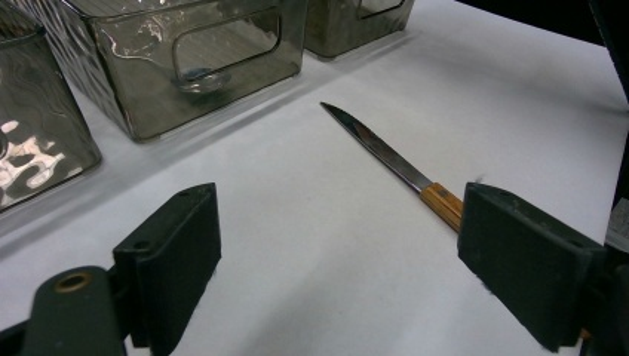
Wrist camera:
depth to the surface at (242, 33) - 20 centimetres
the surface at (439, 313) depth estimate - 15 centimetres
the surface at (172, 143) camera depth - 20 centimetres
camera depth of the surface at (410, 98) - 27 centimetres
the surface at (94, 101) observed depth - 21 centimetres
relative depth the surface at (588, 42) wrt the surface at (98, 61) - 28 centimetres
